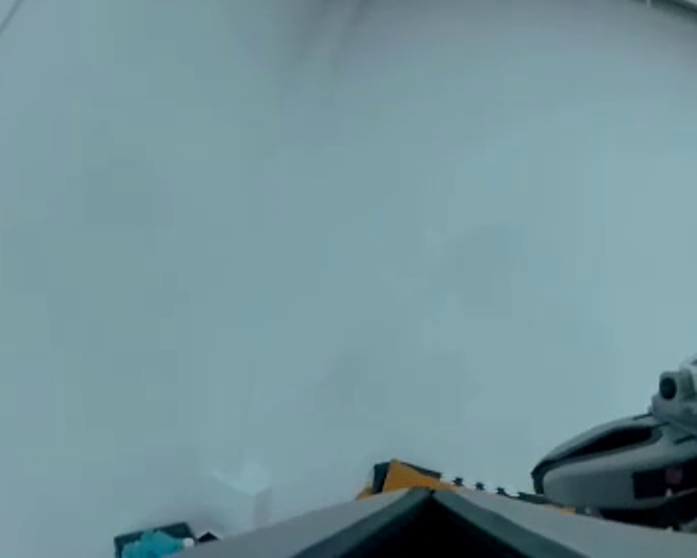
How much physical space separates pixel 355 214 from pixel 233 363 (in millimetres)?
733

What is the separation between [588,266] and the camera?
0.767 m

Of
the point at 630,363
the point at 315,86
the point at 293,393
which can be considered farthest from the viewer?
the point at 315,86

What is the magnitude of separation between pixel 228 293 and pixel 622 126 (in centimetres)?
166.4

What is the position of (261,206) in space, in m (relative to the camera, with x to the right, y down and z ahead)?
(-0.355, -0.298, 1.282)

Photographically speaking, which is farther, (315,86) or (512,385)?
(315,86)

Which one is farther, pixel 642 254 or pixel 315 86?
pixel 315 86

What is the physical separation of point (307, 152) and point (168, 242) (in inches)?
24.82

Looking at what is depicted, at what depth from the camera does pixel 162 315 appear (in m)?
1.120

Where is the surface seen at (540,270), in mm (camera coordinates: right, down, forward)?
(592, -52, 825)

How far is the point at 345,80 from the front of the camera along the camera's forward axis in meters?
1.297

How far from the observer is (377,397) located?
92.7 centimetres

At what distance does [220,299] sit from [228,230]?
0.290 meters

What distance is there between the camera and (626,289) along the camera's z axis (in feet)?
2.295

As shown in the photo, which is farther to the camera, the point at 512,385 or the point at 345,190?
the point at 345,190

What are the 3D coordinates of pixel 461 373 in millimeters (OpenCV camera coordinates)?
(338, 285, 838)

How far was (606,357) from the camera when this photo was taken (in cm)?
67.3

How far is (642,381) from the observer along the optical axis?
23.69 inches

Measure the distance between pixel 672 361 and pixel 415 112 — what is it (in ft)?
4.241

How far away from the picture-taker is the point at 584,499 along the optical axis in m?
0.107

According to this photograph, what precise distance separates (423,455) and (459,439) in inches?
5.09

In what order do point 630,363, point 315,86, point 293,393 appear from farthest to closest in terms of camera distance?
1. point 315,86
2. point 293,393
3. point 630,363

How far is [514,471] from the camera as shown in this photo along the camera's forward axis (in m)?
0.680
